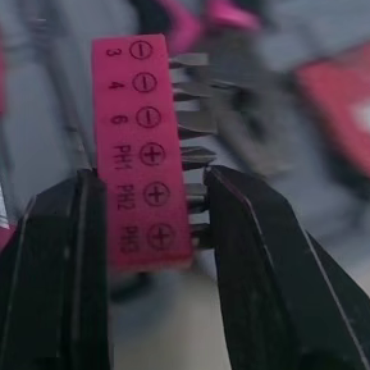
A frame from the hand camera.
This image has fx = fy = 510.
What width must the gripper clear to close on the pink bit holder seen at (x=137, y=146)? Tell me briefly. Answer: The pink bit holder seen at (x=137, y=146) measures 16 millimeters across.
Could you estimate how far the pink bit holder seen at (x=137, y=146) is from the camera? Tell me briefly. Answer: The camera sees the pink bit holder seen at (x=137, y=146) at a depth of 99 millimeters.
